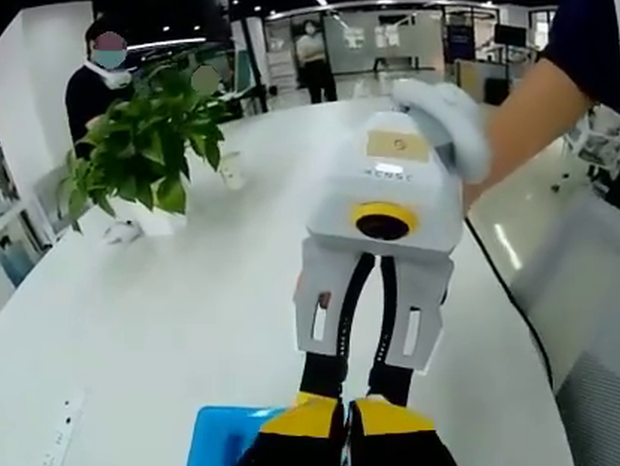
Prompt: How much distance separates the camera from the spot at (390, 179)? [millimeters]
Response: It's 114 mm away.

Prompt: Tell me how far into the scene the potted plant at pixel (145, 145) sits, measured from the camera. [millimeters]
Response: Roughly 470 mm.

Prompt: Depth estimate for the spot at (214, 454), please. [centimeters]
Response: About 22.7 cm.

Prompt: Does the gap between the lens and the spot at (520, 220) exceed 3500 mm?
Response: No

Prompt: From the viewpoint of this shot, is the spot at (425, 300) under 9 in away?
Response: Yes

